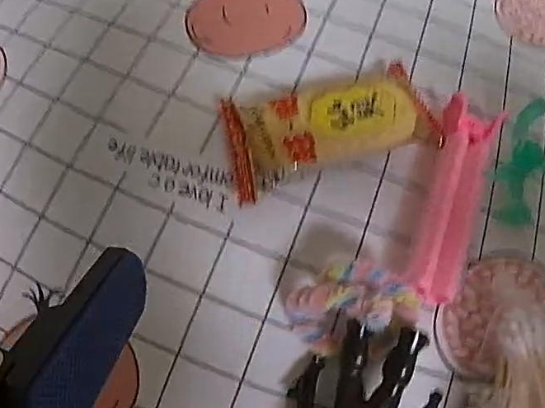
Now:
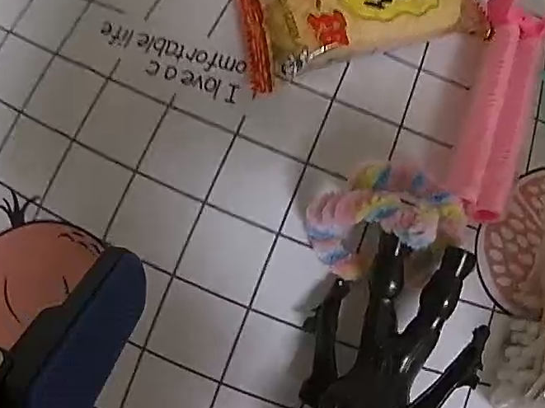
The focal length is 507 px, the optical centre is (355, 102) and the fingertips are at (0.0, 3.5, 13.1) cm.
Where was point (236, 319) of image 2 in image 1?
[231, 389]
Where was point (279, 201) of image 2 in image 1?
[264, 293]
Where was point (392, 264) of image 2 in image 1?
[358, 343]
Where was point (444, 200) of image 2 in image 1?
[399, 290]
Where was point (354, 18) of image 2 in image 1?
[321, 138]
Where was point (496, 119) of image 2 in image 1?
[448, 216]
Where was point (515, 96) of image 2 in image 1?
[466, 194]
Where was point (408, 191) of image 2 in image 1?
[368, 283]
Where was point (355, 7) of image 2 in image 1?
[323, 128]
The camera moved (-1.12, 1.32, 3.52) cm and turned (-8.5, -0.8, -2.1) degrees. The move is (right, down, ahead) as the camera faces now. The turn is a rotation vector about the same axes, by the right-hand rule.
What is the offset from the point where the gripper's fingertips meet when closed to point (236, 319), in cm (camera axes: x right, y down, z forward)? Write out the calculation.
Match in image 1: (231, 389)
Lens distortion: too large to triangulate
Depth ≈ 15.5 cm
Right of the camera ≈ -4.0 cm
Down from the camera ≈ 7.2 cm
From the fingertips = (right, down, depth) − fingertips = (-4.0, 7.2, 15.5) − (0.0, 3.5, 13.1) = (-4.0, 3.7, 2.4) cm
Between the fingers? no
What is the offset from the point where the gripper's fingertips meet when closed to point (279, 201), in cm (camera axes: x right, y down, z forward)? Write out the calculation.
Match in image 1: (264, 293)
Lens distortion: too large to triangulate
Depth ≈ 17.5 cm
Right of the camera = (x − centre x) × depth / focal length = (279 − 355) × 17.5 / 507 = -2.6 cm
Down from the camera = (y − centre y) × depth / focal length = (201 − 102) × 17.5 / 507 = 3.4 cm
From the fingertips = (right, down, depth) − fingertips = (-2.6, 3.4, 17.5) − (0.0, 3.5, 13.1) = (-2.6, -0.1, 4.4) cm
Between the fingers? no
